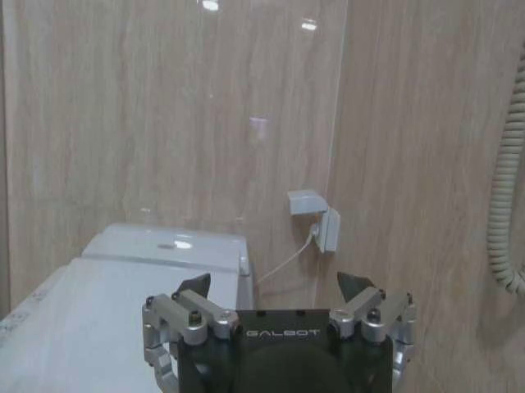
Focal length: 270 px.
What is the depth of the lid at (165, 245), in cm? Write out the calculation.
Physical size: about 39.5 cm
Edge pixels: (94, 238), (247, 255)
Size in pixels = sqrt((247 - 94)^2 + (255 - 238)^2) = 154 px
Depth = focal length * physical size / size in pixels = 270 * 39.5 / 154 = 69.3 cm
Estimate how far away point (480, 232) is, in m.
0.35
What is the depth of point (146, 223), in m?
0.92
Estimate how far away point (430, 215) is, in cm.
43.9
